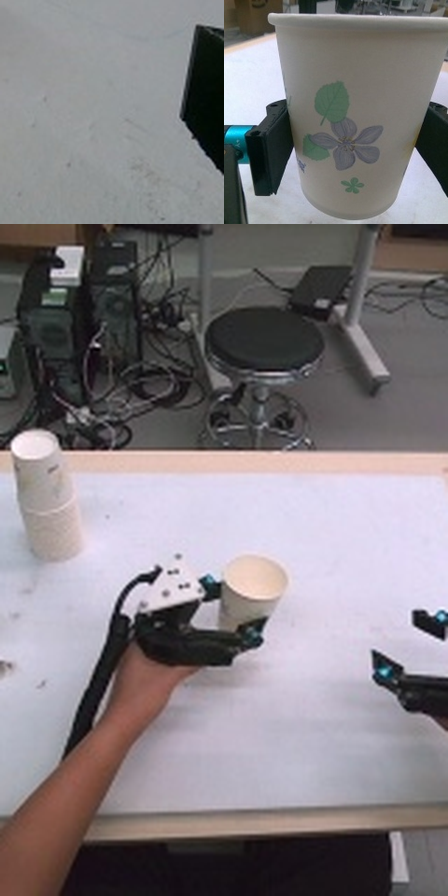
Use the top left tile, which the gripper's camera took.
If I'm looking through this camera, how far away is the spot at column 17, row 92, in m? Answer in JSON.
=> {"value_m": 0.229}
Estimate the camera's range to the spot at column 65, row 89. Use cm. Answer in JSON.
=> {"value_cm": 23.8}
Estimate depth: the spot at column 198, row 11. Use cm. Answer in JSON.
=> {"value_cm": 31.6}
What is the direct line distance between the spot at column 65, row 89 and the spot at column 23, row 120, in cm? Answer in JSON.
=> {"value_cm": 3.3}
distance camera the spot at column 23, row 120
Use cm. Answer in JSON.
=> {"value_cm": 21.6}
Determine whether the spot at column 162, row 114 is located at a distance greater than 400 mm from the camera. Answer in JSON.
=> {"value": false}
